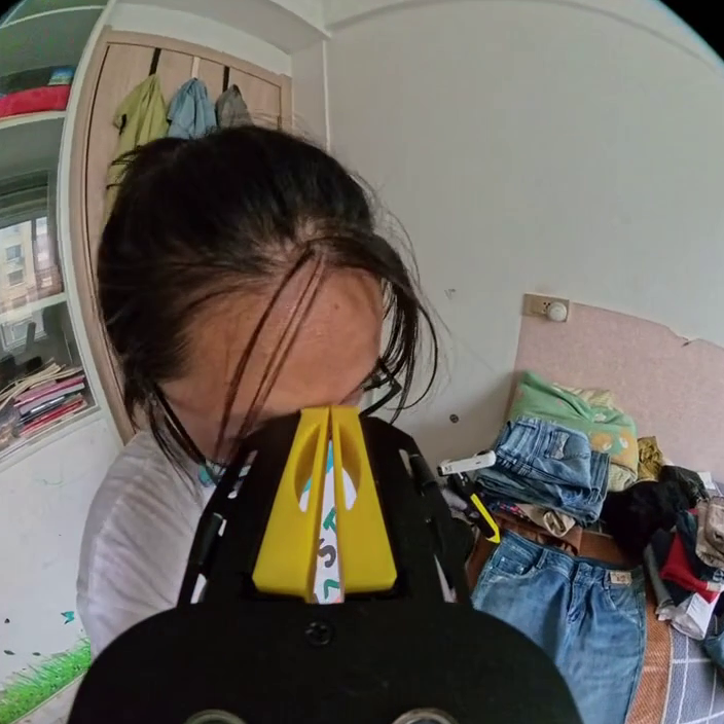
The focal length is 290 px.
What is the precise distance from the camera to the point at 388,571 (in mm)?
56

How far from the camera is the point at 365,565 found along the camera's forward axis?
0.188 feet

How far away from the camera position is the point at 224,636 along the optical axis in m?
0.033

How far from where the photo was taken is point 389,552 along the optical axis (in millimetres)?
60

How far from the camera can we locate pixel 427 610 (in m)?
0.041

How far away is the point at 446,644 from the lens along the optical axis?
0.113 ft

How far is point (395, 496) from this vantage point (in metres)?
0.077

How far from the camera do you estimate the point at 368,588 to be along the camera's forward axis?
0.171 ft

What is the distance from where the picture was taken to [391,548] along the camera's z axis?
6.2 centimetres

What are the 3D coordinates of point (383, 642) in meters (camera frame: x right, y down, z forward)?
(0.005, 0.049, 0.035)
